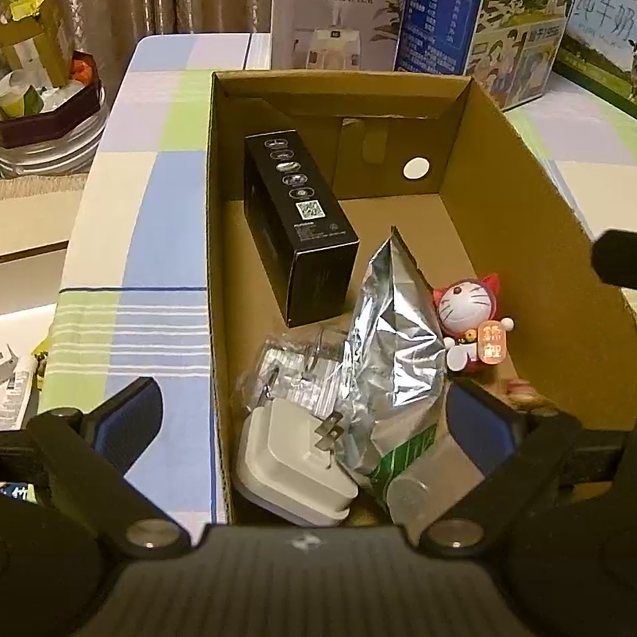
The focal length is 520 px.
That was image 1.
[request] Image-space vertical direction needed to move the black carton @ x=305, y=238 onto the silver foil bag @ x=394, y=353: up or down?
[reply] down
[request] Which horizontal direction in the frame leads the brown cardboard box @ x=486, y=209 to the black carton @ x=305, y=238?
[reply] left
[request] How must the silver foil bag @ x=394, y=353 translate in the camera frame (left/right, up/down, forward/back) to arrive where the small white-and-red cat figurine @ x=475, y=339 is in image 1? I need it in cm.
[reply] right: 6.2 centimetres, up: 0.2 centimetres, forward: 3.4 centimetres
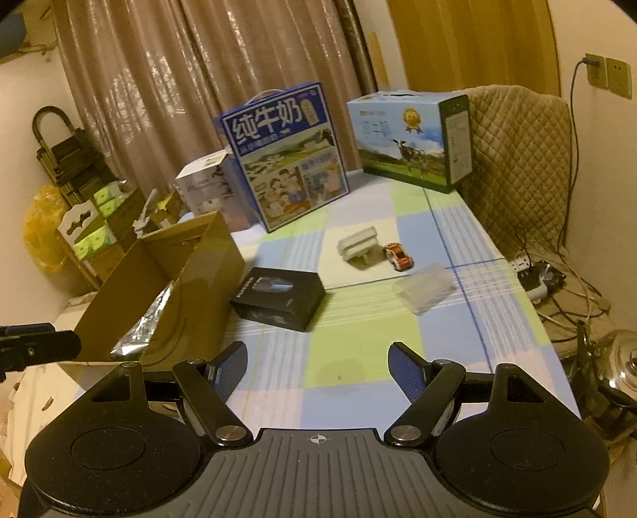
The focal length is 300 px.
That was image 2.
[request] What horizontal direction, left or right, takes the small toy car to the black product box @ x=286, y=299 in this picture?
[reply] left
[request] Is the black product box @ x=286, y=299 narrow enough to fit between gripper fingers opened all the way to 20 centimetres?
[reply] yes
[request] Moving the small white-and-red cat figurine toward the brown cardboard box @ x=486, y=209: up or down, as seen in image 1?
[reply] up
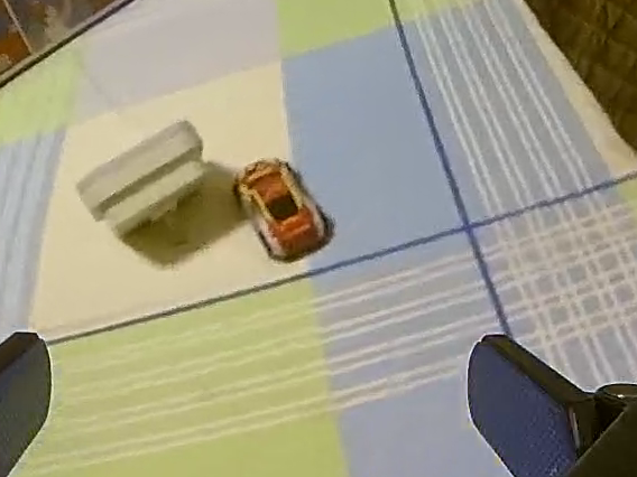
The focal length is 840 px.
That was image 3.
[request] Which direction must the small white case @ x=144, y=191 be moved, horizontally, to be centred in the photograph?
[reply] right
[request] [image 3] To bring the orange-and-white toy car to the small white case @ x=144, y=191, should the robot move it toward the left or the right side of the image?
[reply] left
